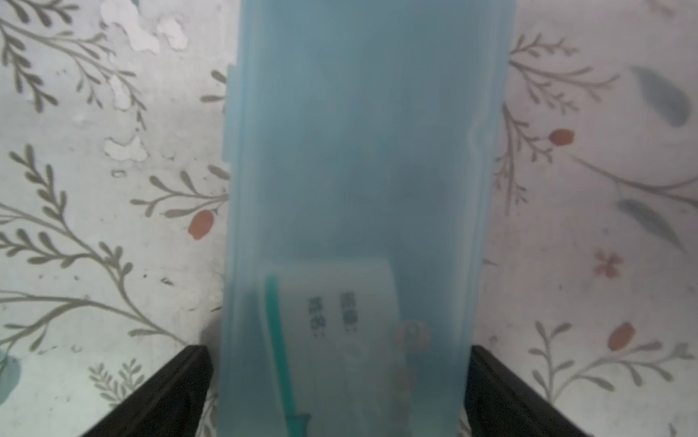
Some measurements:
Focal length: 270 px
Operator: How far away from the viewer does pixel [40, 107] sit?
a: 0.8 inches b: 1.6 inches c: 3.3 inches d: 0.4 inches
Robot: c
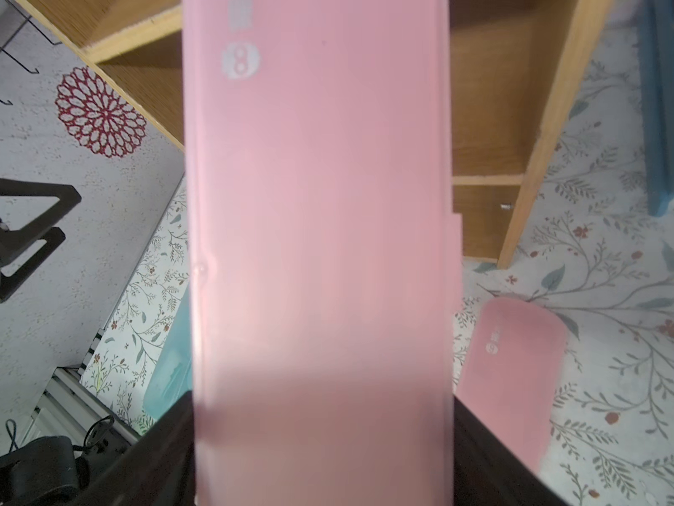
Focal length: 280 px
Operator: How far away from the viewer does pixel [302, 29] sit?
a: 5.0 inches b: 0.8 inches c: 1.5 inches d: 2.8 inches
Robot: d
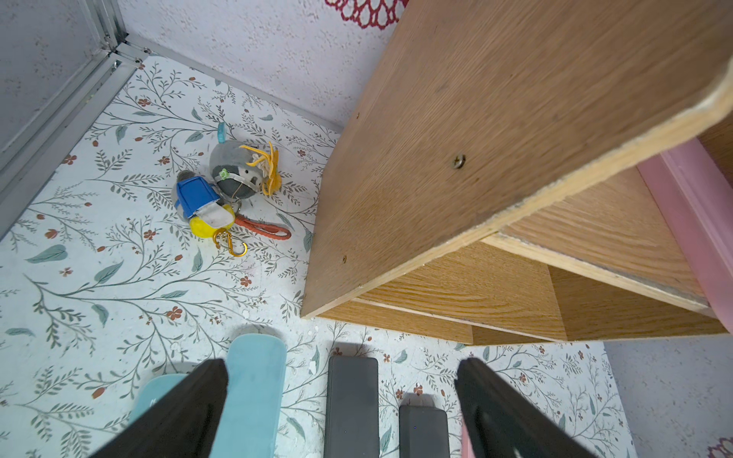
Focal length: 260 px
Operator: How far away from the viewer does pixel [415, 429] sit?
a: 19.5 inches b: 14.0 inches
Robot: b
